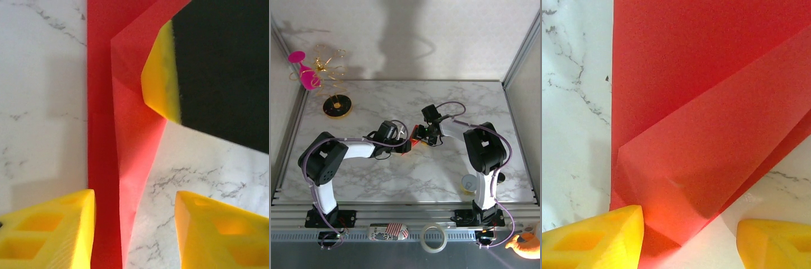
### Can you tell me how I should move the hand, sideways, vertically and forward or back, to get to the layered paper seen at (715,102)?
About 5 mm to the right, 49 mm up and 1 mm back.

